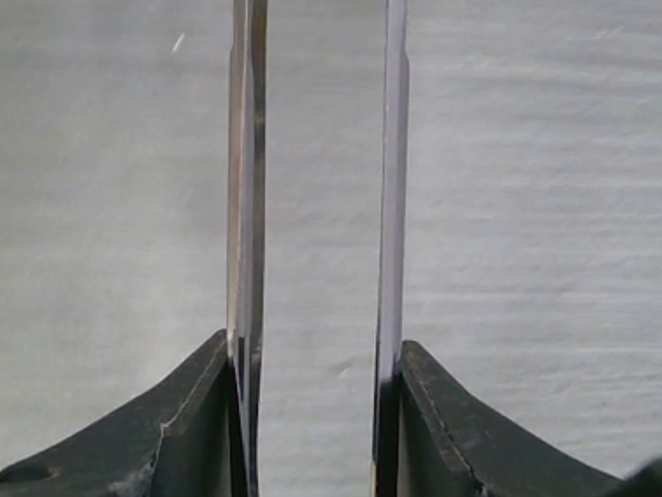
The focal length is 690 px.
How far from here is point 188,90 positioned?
0.962 ft

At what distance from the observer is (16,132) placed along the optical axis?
0.285 m

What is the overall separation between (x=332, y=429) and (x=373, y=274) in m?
0.078

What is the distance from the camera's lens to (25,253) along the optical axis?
295 millimetres

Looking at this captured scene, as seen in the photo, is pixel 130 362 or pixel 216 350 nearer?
pixel 216 350

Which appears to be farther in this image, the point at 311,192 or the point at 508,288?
the point at 508,288

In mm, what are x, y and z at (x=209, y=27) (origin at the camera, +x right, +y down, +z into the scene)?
(-51, -93, 290)

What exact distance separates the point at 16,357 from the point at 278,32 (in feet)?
0.600

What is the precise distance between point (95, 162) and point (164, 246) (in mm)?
46

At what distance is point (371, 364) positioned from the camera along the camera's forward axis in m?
0.328

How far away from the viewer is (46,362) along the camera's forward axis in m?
0.304

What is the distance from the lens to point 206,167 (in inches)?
11.81

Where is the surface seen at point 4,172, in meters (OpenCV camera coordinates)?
(-0.137, -0.032, 0.287)

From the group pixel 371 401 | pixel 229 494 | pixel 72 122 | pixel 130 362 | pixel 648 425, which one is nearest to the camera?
pixel 229 494

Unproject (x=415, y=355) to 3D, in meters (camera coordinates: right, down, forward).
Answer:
(0.016, 0.020, 0.129)

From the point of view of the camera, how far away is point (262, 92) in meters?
0.298

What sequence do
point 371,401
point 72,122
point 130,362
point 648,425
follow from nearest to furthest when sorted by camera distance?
point 72,122
point 130,362
point 371,401
point 648,425

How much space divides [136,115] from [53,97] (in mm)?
34

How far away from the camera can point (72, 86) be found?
28.6cm

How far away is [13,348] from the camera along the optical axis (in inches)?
11.84

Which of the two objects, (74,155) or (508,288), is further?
(508,288)

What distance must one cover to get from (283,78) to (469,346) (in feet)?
0.506

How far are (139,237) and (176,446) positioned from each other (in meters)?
0.228
